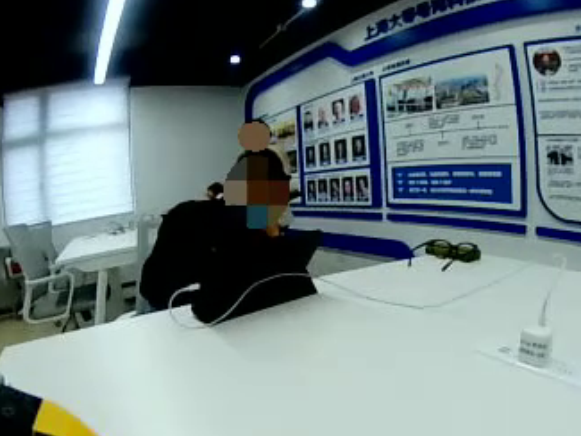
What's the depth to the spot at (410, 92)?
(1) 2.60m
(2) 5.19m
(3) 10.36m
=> 1
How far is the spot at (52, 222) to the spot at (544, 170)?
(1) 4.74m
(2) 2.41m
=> 1
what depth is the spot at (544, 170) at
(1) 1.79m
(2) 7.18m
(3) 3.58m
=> 1
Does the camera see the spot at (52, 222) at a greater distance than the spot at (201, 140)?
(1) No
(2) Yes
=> 1
